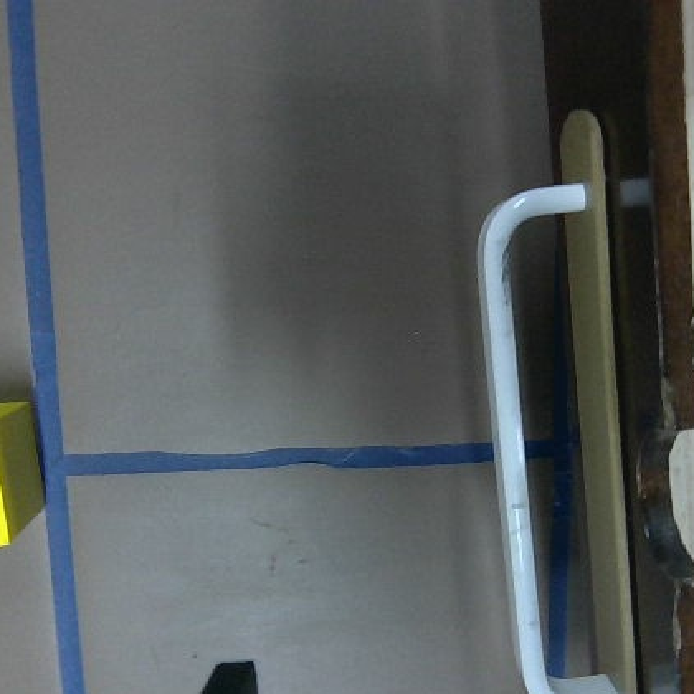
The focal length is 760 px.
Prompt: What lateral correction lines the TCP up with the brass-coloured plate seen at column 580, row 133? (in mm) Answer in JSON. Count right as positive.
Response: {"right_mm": 37}

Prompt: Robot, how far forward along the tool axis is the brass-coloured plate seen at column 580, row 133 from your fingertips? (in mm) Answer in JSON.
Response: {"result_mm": 97}

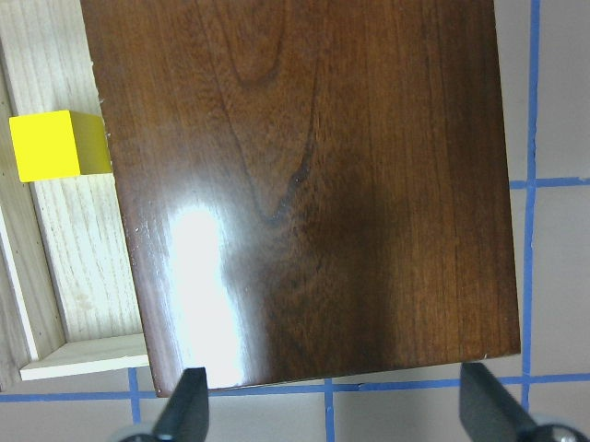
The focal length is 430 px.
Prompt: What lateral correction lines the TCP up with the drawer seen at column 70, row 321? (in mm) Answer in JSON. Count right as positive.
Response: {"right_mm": -255}

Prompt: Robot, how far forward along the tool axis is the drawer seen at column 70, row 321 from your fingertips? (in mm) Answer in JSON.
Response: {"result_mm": 289}

